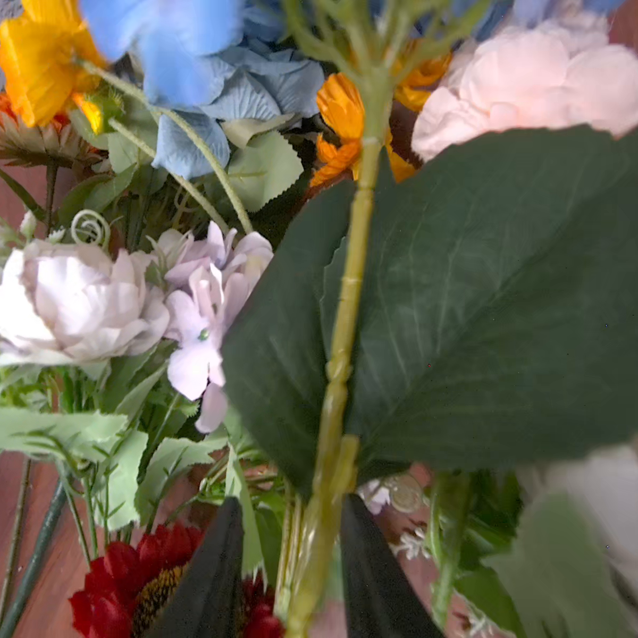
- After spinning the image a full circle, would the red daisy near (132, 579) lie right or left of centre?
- Left
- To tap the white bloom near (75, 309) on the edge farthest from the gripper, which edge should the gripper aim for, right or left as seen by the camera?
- Left
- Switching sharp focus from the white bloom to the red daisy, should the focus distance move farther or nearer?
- Farther
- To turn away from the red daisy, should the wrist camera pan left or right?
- Right
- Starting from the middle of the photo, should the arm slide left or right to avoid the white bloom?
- Right
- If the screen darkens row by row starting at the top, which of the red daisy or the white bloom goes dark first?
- The white bloom
